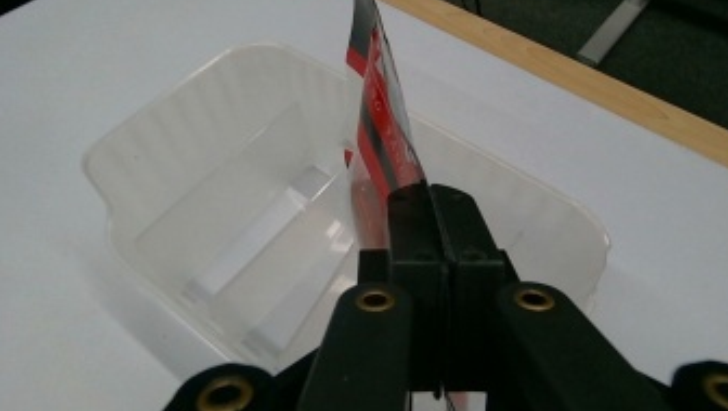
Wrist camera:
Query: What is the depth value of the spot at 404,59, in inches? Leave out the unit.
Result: 15.9
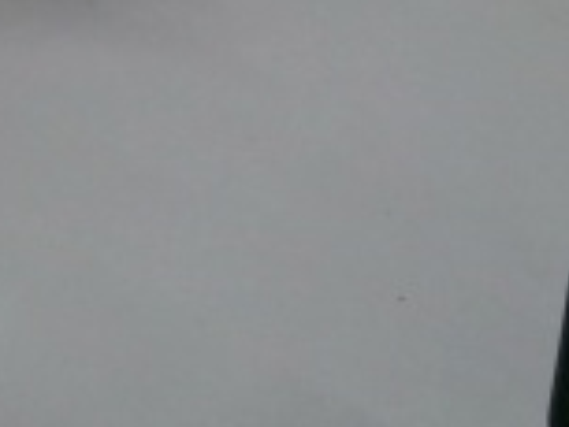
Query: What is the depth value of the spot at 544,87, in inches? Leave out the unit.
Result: 12.0
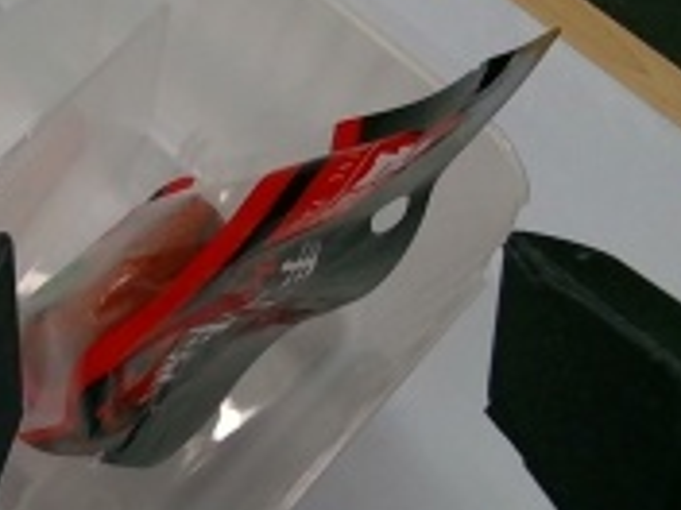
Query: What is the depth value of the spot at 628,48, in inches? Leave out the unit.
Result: 17.4
